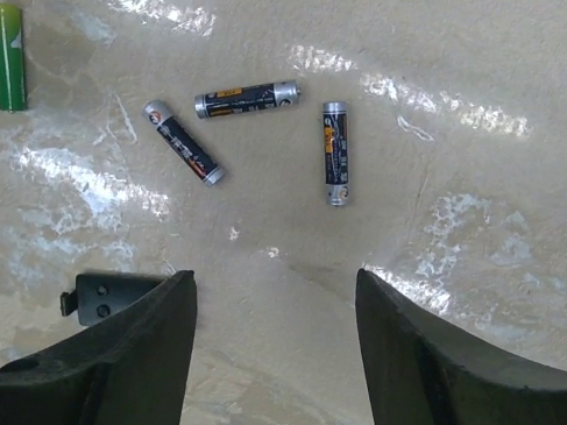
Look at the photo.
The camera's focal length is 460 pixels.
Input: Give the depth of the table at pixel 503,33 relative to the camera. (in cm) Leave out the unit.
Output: 18.0
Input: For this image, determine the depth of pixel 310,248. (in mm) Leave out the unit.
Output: 207
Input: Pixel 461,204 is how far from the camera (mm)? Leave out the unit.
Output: 197
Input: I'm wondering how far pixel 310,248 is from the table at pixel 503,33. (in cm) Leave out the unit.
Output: 11.7
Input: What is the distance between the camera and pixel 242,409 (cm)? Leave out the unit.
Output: 23.0
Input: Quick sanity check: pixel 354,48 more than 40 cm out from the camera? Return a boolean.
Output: False
